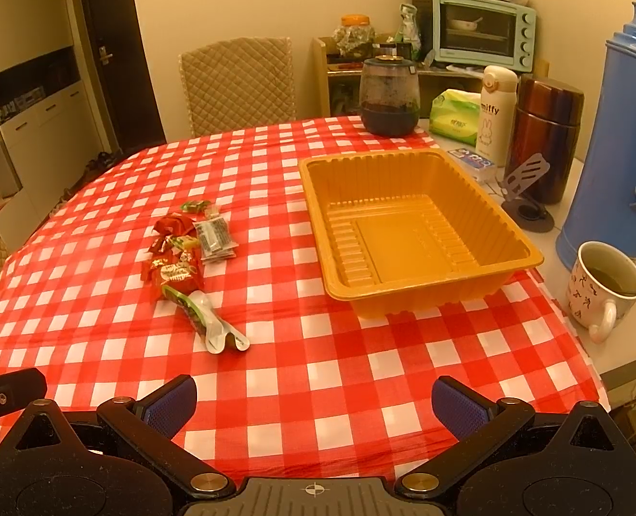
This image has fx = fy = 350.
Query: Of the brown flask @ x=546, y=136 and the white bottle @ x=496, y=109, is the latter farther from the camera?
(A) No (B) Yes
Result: B
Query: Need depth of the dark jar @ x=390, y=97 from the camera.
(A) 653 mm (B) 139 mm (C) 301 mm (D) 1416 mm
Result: A
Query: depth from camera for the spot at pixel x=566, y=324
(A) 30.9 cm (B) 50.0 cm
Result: A
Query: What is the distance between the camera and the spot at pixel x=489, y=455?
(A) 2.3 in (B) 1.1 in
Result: A
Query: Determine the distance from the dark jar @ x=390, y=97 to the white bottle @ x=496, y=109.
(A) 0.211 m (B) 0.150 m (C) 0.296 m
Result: A
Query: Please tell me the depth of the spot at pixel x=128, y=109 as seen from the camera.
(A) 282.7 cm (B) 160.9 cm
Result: A
